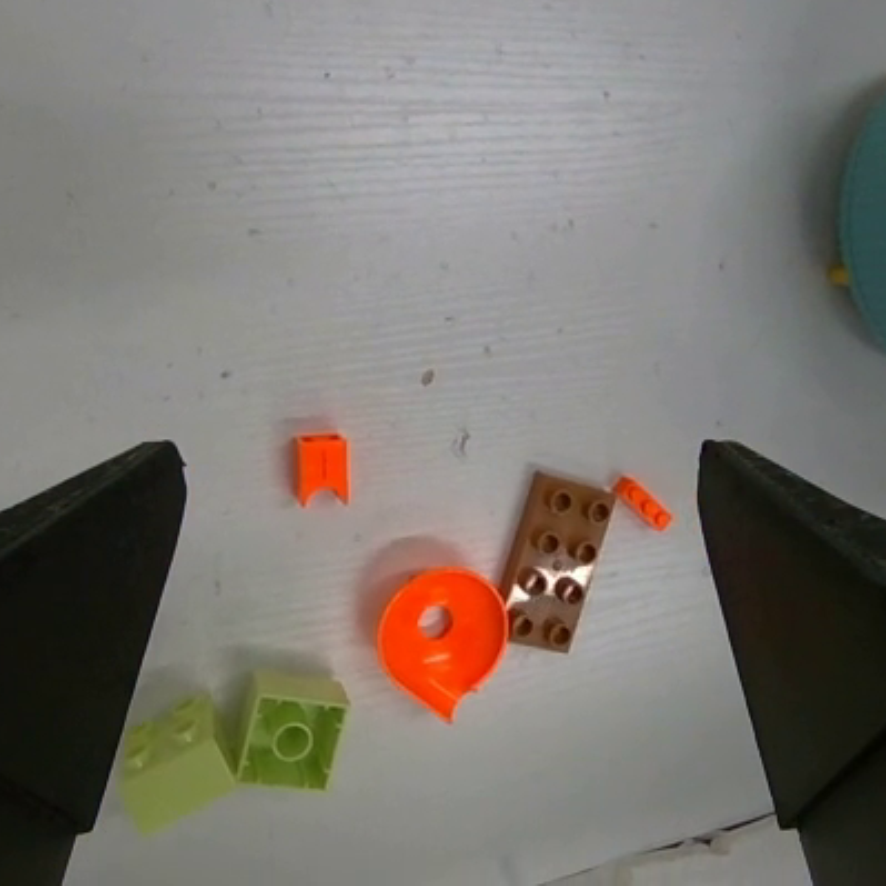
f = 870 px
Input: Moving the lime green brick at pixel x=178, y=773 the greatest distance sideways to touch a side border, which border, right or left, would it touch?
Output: right
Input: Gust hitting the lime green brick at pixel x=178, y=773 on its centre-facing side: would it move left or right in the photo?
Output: left
